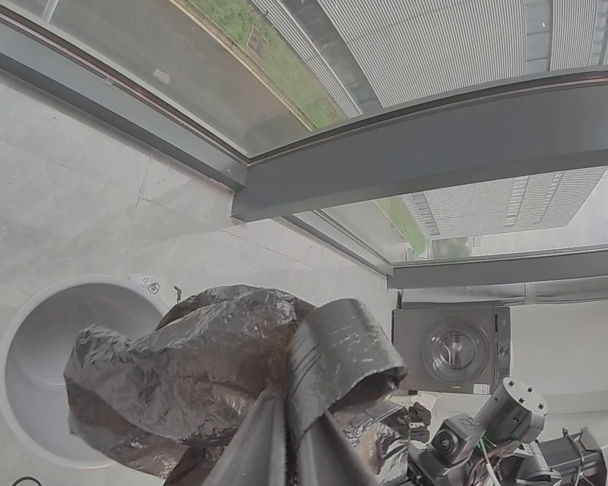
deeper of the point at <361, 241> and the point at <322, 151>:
point at <361, 241>
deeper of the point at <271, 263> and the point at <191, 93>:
point at <271, 263>
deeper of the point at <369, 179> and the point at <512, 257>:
point at <512, 257>
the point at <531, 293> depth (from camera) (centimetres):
164.0
